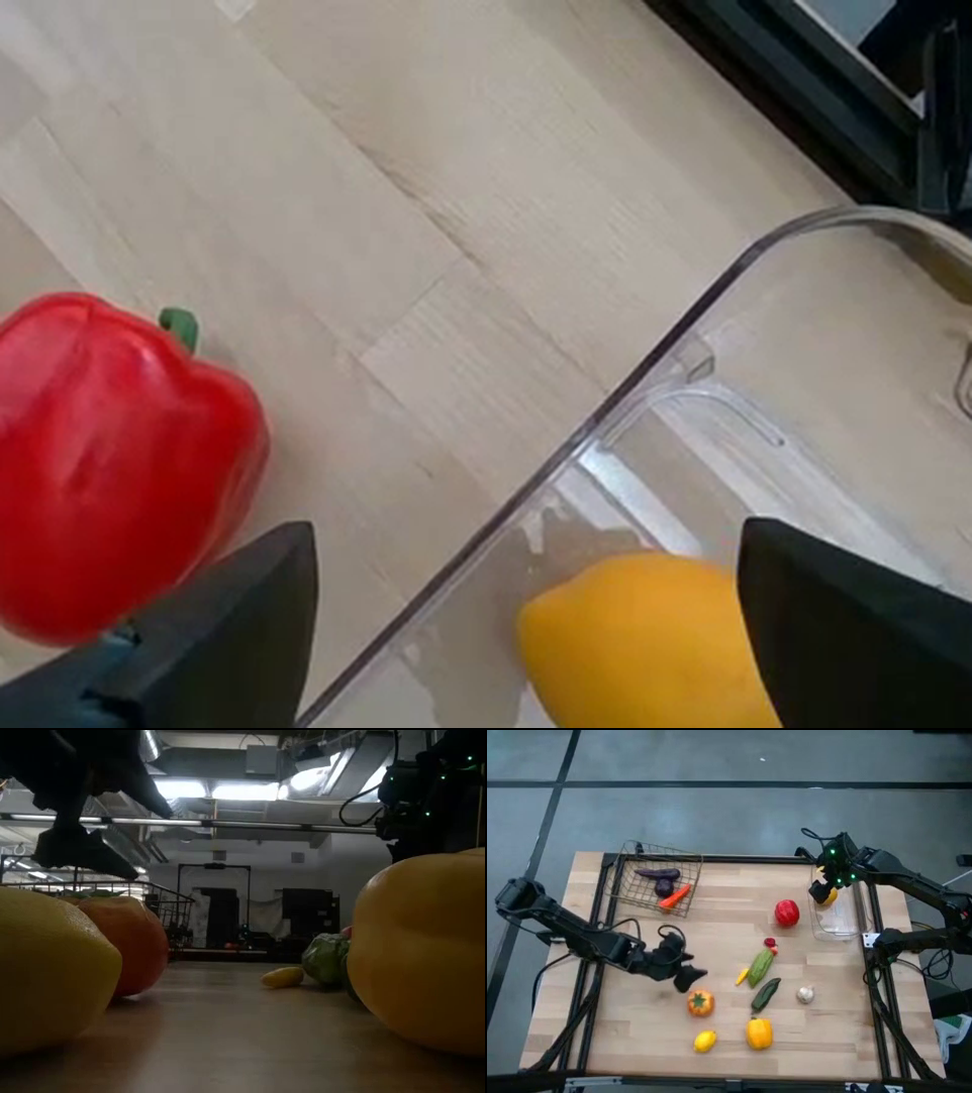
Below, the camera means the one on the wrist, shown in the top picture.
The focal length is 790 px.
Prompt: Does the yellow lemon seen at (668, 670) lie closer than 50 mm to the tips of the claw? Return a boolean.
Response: false

